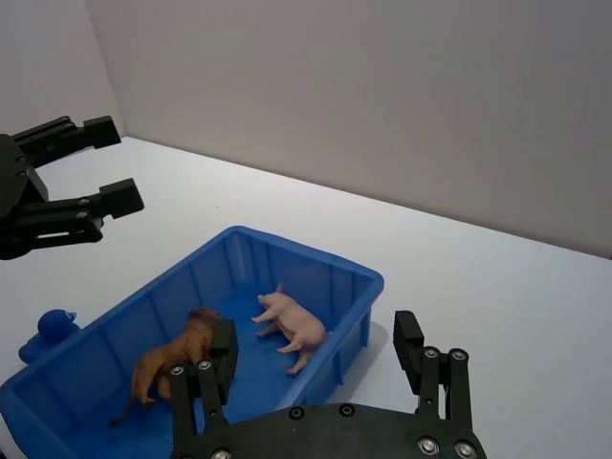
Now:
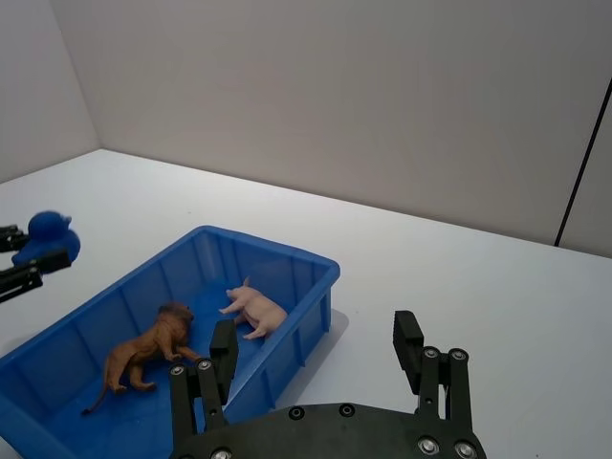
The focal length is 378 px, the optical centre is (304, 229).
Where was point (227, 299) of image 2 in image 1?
[259, 306]
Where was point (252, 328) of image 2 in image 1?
[287, 340]
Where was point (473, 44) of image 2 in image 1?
[539, 33]
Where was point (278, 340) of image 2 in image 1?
[322, 360]
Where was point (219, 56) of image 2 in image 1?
[253, 45]
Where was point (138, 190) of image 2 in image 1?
[166, 183]
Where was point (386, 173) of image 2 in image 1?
[428, 173]
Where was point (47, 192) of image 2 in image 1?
[76, 182]
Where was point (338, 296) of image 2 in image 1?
[378, 308]
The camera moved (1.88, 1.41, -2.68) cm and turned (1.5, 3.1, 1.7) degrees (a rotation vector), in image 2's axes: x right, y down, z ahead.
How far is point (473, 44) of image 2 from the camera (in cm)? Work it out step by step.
In image 1: (539, 33)
Lens distortion: small
Corrected for the turn = (539, 33) rotated by (-1.5, -3.1, -1.7) degrees = (503, 45)
Disparity in x = 503 - 473 = 30 px
Pixels from centre = 503 - 304 = 199 px
Depth = (focal length * move right - pixels from centre * move ahead) / disparity = (378 * 1.88 - 199 * (-2.68)) / 30 = (710.64 - (-533.32)) / 30 = 1243.96 / 30 = 41.5 cm
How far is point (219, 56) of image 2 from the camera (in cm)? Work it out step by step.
In image 1: (253, 45)
Lens distortion: small
Corrected for the turn = (253, 45) rotated by (-1.5, -3.1, -1.7) degrees = (227, 57)
Disparity in x = 227 - 219 = 8 px, too small to triangulate
Depth by eye ≈ 60.0 cm
